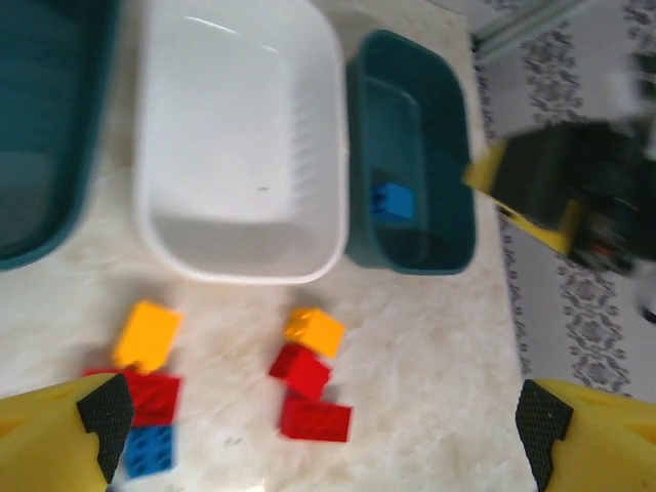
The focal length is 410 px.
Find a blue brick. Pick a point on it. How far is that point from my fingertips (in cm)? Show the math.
Where the fingertips would meet: at (324, 396), depth ~ 9.4 cm
Blue brick: at (393, 205), depth ~ 41.8 cm
Ahead = object depth - fingertip depth = 41.8 - 9.4 = 32.4 cm
Right of the fingertips ~ 7.3 cm
Down from the fingertips ~ -8.0 cm
Distance = sqrt(ahead**2 + right**2 + down**2) = sqrt(32.4**2 + 7.3**2 + (-8.0)**2) = 34.2 cm
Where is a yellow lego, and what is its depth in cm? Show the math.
Position in the image: (311, 328)
Opposite edges: (290, 319), (341, 340)
Apparent span = sqrt((341 - 290)**2 + (340 - 319)**2) = 55 px
Real span ~ 4.9 cm
Depth = focal length * real span / apparent span = 410 * 4.9 / 55 = 36.5 cm
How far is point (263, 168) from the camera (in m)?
0.37
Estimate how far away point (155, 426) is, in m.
0.28
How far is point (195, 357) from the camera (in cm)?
31.7
